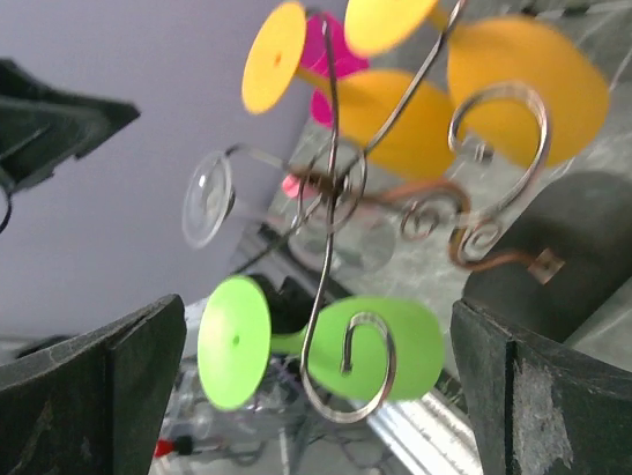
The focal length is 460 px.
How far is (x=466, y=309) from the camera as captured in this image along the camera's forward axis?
13.7cm

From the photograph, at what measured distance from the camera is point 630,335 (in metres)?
0.396

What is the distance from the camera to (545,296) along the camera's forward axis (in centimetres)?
44.3

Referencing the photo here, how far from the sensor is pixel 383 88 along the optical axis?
0.344m

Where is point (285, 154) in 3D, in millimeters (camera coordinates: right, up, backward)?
(-59, 165, -910)

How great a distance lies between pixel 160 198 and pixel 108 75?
0.695 feet

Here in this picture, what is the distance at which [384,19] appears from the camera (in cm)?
22.7

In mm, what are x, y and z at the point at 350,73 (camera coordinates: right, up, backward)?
(47, 220, -612)

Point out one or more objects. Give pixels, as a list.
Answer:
- green glass (402, 348)

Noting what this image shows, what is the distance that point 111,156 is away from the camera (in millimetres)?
744

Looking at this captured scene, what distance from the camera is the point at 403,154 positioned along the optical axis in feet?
1.207

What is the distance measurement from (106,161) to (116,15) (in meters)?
0.216

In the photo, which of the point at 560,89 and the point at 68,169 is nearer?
the point at 560,89

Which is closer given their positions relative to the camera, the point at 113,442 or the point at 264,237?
the point at 113,442

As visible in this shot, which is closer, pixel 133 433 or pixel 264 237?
pixel 133 433

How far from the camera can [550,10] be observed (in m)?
0.528

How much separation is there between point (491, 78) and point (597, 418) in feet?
0.774

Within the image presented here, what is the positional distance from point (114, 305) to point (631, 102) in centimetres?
83.7
